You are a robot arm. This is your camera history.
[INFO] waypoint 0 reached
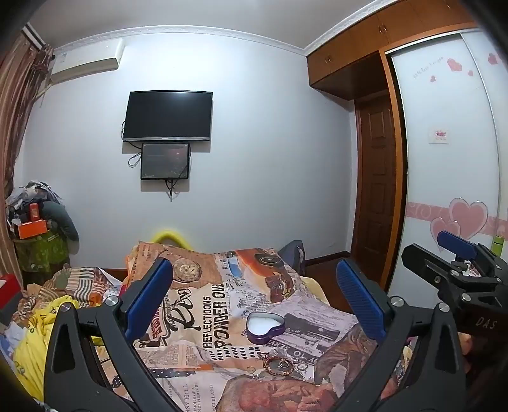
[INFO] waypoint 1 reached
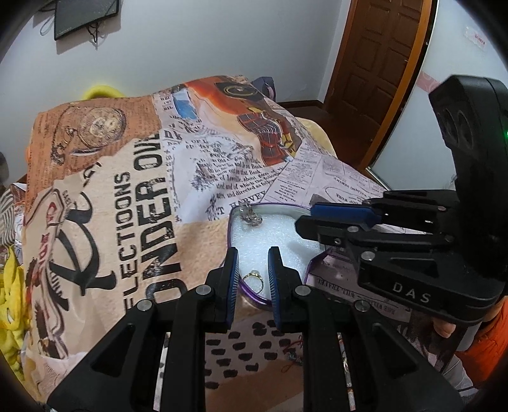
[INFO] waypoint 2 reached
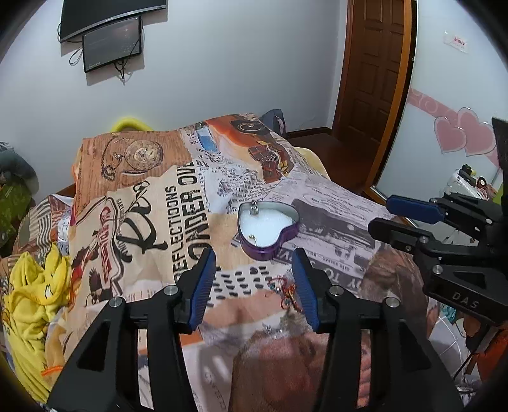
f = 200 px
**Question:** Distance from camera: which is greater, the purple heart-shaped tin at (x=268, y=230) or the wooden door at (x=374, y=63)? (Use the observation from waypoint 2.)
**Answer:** the wooden door

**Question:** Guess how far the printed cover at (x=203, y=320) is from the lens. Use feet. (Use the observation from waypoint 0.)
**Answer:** 1.5 ft

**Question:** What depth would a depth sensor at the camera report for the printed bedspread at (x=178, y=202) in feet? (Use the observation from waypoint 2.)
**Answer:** 1.1 ft

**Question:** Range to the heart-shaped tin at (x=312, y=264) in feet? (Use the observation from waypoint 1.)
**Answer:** 0.5 ft

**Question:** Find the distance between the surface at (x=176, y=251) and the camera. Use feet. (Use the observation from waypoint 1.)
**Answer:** 0.5 ft

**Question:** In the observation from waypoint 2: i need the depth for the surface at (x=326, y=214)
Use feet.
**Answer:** 1.1 ft

